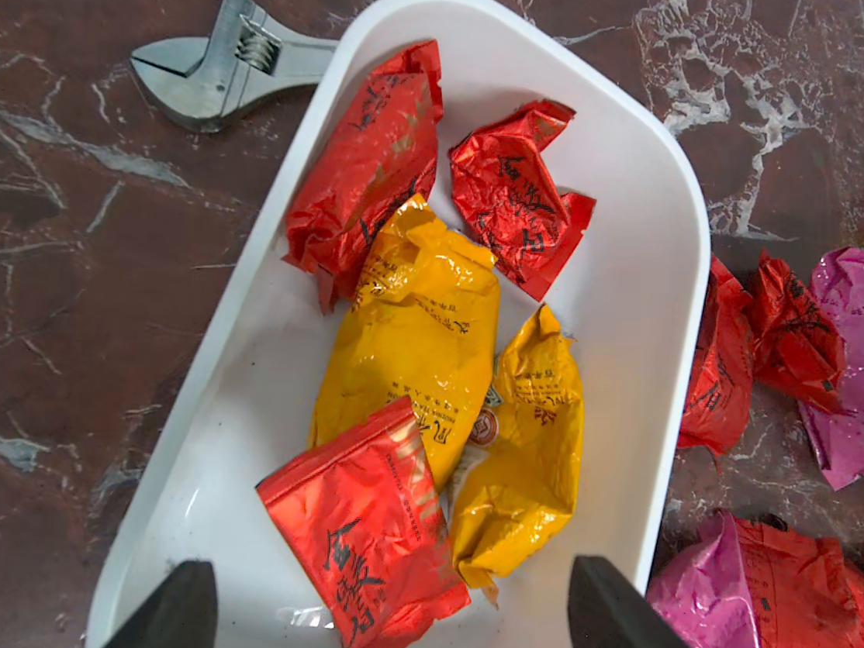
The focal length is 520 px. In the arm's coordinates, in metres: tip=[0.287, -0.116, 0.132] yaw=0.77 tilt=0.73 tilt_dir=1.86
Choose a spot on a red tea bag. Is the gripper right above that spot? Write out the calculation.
Red tea bag: at (354, 501)
Going straight down, the gripper lands at: (302, 498)
Error right in the image ≈ 0.018 m
Error up in the image ≈ -0.004 m
Image right, in the arm's axes = (cos(yaw), sin(yaw)) = (cos(0.77), sin(0.77)) = (0.718, 0.696)
Image up, in the arm's axes = (-sin(yaw), cos(yaw)) = (-0.696, 0.718)
Move = error right · image right + error up · image up = 0.018 · (0.718, 0.696) + (-0.004) · (-0.696, 0.718) = (0.016, 0.010) m
Target = tip + move = (0.287, -0.116) + (0.016, 0.010) = (0.303, -0.106) m
Distance to move = √(0.016² + 0.010²) = 0.019 m
Lined up (within 0.02 m)? 0.019 < 0.02, so yes
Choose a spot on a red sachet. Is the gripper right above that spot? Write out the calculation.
Red sachet: at (379, 159)
Going straight down, the gripper lands at: (302, 498)
Error right in the image ≈ 0.022 m
Error up in the image ≈ 0.101 m
Image right, in the arm's axes = (cos(yaw), sin(yaw)) = (cos(0.77), sin(0.77)) = (0.718, 0.696)
Image up, in the arm's axes = (-sin(yaw), cos(yaw)) = (-0.696, 0.718)
Move = error right · image right + error up · image up = 0.022 · (0.718, 0.696) + 0.101 · (-0.696, 0.718) = (-0.054, 0.088) m
Target = tip + move = (0.287, -0.116) + (-0.054, 0.088) = (0.233, -0.028) m
Distance to move = √((-0.054)² + 0.088²) = 0.103 m
Lined up (within 0.02 m)? 0.103 ≥ 0.02, so no
